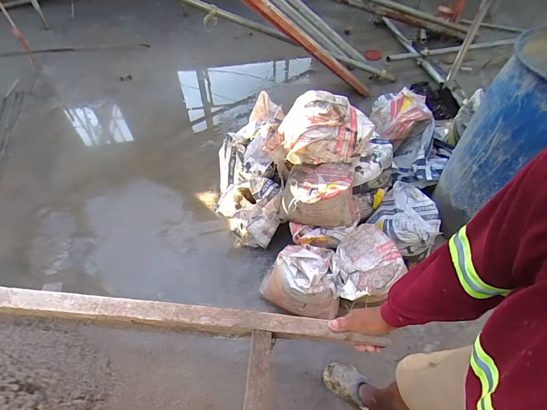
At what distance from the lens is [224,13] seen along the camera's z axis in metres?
2.12

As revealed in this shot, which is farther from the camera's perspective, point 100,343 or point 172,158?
point 172,158

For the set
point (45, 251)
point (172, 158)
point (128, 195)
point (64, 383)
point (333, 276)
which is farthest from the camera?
point (172, 158)

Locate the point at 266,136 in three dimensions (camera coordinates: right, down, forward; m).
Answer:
(-0.038, -0.370, 1.706)

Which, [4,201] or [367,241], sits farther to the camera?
[4,201]

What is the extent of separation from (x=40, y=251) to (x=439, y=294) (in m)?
1.83

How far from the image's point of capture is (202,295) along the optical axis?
1486mm

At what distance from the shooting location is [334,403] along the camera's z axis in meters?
1.26

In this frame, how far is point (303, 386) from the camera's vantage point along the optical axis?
4.306 feet

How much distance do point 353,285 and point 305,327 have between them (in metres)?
0.69

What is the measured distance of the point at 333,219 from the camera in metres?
1.42

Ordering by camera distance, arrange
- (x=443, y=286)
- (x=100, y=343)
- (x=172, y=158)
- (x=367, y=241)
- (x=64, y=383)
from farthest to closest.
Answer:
(x=172, y=158), (x=367, y=241), (x=100, y=343), (x=64, y=383), (x=443, y=286)

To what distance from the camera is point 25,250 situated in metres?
1.59

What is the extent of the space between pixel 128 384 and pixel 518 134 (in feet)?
4.70

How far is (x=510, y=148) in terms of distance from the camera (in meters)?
1.18

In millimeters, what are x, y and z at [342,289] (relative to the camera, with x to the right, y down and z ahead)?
(282, 345, 1293)

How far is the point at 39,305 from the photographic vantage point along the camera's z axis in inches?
25.17

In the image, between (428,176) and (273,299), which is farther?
(428,176)

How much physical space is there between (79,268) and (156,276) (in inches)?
16.98

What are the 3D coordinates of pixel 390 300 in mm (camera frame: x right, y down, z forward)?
(238, 195, 648)

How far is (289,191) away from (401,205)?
0.63 m

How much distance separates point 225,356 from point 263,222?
92.8 cm

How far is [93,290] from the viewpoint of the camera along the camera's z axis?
1530 millimetres
